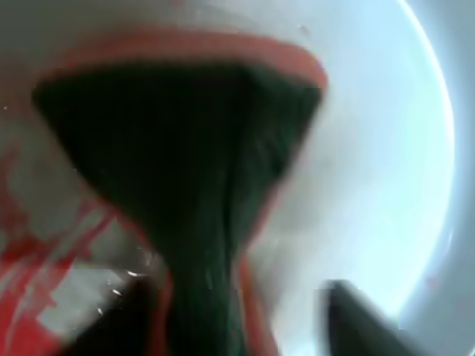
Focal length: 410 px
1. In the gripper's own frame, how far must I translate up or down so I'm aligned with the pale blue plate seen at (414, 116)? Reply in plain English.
The up/down offset of the pale blue plate seen at (414, 116) from the tool axis, in gripper coordinates, is 3.6 centimetres up.
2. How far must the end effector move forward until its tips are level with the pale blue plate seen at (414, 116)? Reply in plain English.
In the pointing direction, the distance still to close between the jaws and the pale blue plate seen at (414, 116) is 2.6 centimetres.
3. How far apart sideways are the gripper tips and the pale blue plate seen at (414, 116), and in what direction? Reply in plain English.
The left/right displacement of the pale blue plate seen at (414, 116) relative to the tool tip is 4.5 centimetres to the right.
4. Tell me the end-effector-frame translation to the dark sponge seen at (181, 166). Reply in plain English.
In the tool frame, the dark sponge seen at (181, 166) is offset from the fingertips by 0.9 centimetres to the left, 3.9 centimetres up and 0.7 centimetres back.
